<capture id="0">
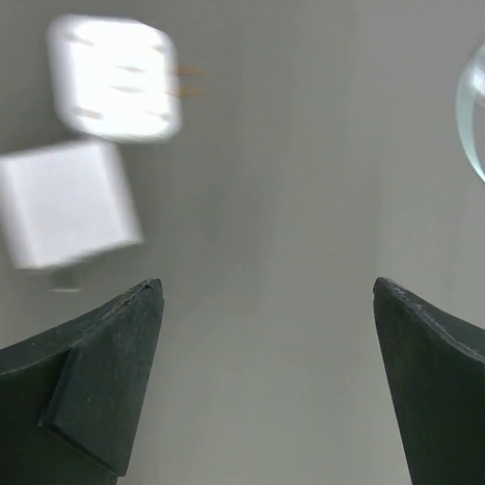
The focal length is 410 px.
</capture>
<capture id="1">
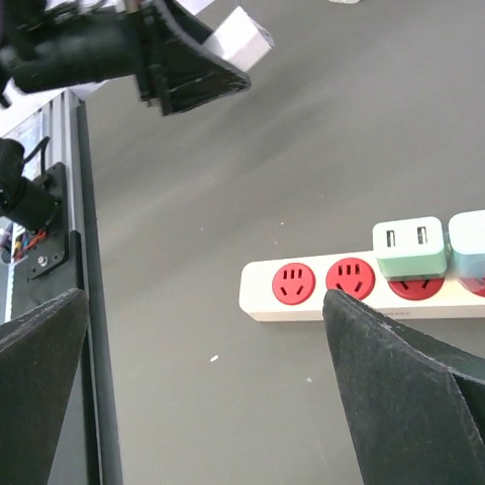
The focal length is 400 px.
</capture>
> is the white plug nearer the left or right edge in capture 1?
Right.
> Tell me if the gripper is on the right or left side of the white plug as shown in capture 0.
Right.
